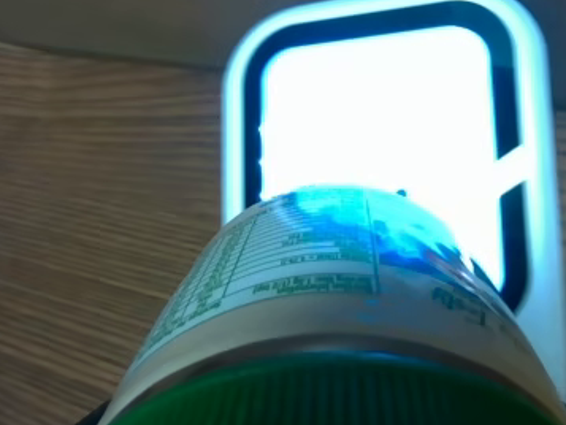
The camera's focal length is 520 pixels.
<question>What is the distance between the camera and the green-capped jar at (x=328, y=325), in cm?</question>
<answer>around 6 cm</answer>
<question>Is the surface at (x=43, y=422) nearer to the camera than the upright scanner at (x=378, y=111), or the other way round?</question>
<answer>the upright scanner at (x=378, y=111)</answer>
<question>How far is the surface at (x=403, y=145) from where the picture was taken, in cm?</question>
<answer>around 14 cm</answer>
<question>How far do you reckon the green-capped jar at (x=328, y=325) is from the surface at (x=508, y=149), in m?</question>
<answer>around 0.09 m</answer>
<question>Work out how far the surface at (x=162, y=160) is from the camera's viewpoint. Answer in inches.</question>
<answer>around 11 in</answer>
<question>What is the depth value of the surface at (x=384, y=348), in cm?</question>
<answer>around 6 cm</answer>
